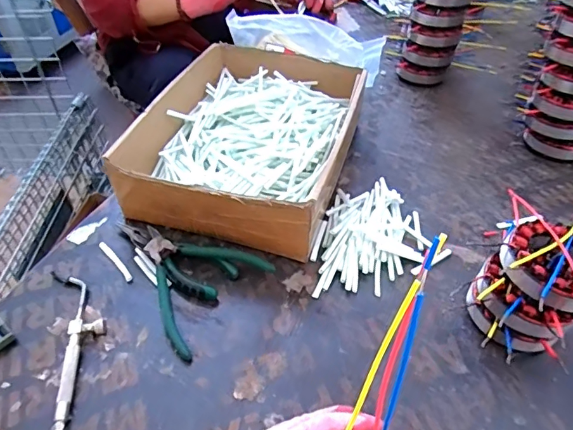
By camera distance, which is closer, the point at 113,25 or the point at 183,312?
the point at 183,312

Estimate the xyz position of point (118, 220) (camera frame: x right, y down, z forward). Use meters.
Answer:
(-0.203, 0.007, 0.541)

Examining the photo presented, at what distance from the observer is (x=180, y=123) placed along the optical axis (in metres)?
0.612

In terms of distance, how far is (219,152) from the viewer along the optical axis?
0.590 m

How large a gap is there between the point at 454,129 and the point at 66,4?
99.1 centimetres

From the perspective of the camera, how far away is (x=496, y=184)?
609mm

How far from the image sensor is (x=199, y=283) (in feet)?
1.535

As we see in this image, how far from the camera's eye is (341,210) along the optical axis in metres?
0.548

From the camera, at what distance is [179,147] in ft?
1.908

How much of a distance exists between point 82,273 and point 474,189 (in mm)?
495

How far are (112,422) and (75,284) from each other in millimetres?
158

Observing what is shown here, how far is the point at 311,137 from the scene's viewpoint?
59.8 centimetres

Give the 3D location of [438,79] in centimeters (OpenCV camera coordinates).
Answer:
(26.5, -23.6, 78.3)

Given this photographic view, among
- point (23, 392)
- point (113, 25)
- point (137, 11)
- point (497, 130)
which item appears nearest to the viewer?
point (23, 392)

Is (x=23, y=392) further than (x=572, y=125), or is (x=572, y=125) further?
(x=572, y=125)

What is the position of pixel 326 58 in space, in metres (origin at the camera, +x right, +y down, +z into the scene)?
(0.058, -0.230, 0.658)

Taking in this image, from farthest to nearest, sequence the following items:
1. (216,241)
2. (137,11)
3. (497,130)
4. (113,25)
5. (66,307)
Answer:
(113,25), (137,11), (497,130), (216,241), (66,307)

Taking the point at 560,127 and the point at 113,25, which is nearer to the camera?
the point at 560,127

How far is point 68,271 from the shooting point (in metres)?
0.481

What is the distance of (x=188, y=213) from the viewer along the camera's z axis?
1.617 ft

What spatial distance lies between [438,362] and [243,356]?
0.181 m

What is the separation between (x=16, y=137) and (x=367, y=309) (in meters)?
1.184

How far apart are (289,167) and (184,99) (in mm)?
183
